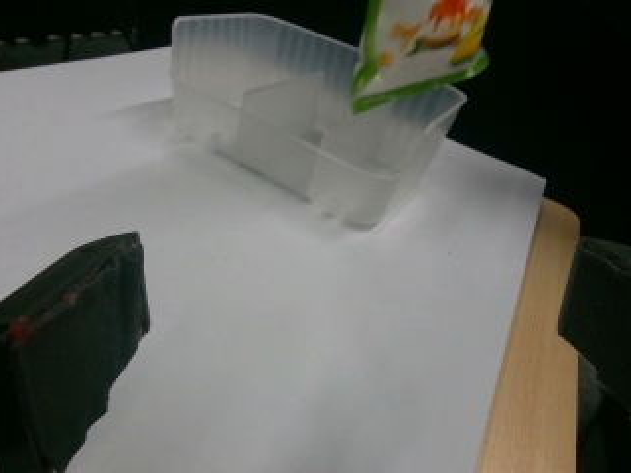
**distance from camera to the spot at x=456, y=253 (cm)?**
About 34.4 centimeters.

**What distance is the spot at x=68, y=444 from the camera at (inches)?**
I'd say 2.4 inches.

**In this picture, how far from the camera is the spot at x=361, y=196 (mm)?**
The spot at x=361, y=196 sits about 317 millimeters away.

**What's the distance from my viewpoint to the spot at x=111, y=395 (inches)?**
Close to 7.6 inches.

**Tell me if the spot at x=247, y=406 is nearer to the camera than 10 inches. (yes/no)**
Yes.

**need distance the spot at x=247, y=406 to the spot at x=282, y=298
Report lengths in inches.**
They're about 2.9 inches apart.

